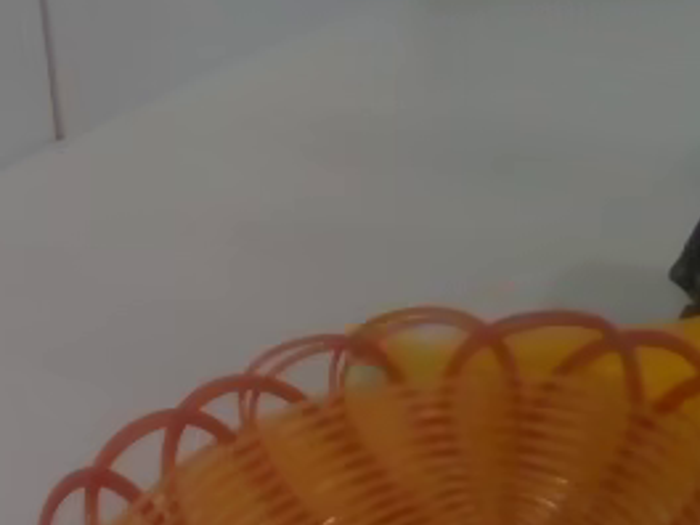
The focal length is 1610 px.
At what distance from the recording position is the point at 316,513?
14.40 inches

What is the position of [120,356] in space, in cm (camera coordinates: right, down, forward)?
(-7.2, 3.0, 50.9)

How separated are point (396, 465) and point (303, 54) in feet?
1.627

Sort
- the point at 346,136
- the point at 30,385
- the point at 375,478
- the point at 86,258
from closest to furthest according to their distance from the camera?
the point at 375,478, the point at 30,385, the point at 86,258, the point at 346,136

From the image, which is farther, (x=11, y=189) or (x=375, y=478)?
(x=11, y=189)

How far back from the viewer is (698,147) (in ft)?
2.187

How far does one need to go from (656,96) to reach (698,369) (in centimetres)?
35.2

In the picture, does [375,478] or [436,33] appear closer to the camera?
[375,478]

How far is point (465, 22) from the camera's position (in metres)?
0.886

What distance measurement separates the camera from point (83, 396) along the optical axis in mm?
485

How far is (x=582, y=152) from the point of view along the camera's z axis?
0.668 meters

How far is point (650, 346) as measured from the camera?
40.5 cm

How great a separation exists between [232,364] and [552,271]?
0.395ft

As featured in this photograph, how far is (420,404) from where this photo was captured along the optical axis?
0.389m

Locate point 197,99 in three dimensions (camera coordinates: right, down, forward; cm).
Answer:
(-7.3, -7.9, 78.0)

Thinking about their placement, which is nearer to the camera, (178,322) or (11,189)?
(178,322)

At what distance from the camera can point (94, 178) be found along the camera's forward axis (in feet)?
2.220

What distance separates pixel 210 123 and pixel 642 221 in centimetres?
22.7

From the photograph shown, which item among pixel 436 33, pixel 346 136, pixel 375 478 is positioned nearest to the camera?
pixel 375 478

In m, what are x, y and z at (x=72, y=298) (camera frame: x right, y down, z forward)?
(-0.096, 0.013, 0.555)

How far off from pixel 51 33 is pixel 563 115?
227 mm

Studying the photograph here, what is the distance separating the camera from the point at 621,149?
669mm

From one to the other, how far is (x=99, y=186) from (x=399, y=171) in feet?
0.407
